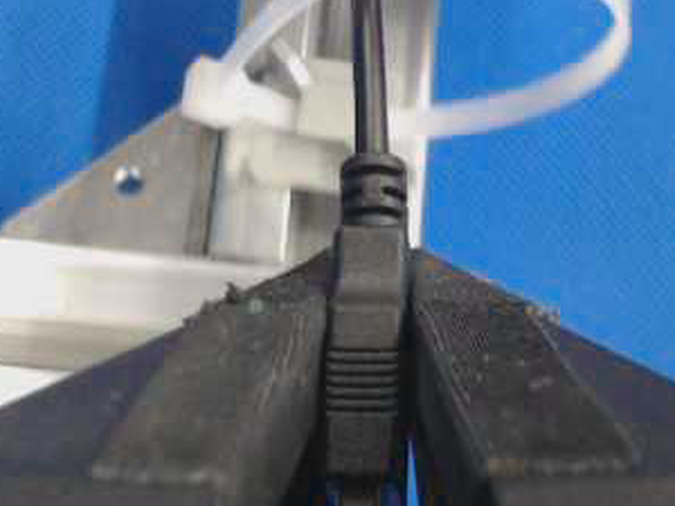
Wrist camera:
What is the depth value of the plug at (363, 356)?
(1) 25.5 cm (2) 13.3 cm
(2) 13.3 cm
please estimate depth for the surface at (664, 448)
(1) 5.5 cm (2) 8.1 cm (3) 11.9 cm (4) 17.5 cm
(2) 8.1 cm
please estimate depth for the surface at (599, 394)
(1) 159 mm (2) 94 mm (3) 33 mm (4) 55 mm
(2) 94 mm
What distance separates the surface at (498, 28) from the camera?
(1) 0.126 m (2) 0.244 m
(2) 0.244 m
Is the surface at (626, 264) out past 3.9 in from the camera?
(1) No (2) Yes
(2) Yes
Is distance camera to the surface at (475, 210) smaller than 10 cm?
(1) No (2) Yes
(1) No
